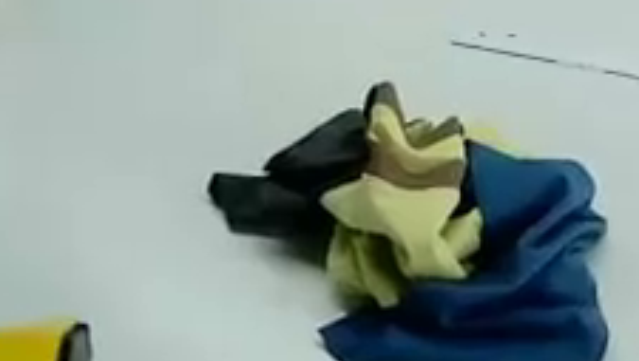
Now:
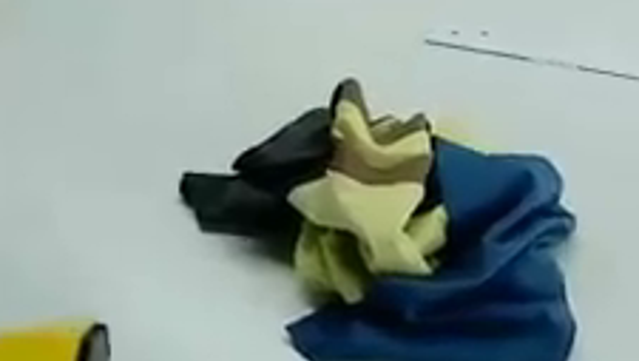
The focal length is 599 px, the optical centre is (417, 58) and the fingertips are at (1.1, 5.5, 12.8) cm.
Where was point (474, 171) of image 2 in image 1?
[509, 175]
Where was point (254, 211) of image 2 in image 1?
[288, 214]
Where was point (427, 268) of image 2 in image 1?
[462, 272]
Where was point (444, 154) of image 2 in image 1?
[478, 159]
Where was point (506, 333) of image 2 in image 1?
[539, 338]
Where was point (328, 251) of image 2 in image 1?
[361, 254]
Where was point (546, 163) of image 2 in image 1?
[579, 167]
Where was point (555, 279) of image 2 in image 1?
[586, 284]
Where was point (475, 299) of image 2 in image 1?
[509, 304]
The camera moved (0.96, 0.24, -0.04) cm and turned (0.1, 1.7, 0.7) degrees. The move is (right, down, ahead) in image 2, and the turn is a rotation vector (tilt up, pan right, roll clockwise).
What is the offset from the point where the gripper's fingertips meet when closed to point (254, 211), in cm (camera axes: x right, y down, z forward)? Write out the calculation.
Match in image 1: (288, 214)
Lens distortion: too large to triangulate
Depth ≈ 36.5 cm
Right of the camera ≈ -10.4 cm
Down from the camera ≈ 9.8 cm
Offset = (right, down, depth) - fingertips = (-10.4, 9.8, 36.5) - (1.1, 5.5, 12.8) = (-11.5, 4.3, 23.7) cm
Between the fingers? no
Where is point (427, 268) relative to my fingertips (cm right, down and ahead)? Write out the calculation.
Match in image 1: (462, 272)
Lens distortion: too large to triangulate
Depth ≈ 29.3 cm
Right of the camera ≈ 0.5 cm
Down from the camera ≈ 10.7 cm
Offset = (right, down, depth) - fingertips = (0.5, 10.7, 29.3) - (1.1, 5.5, 12.8) = (-0.6, 5.2, 16.5) cm
Between the fingers? no
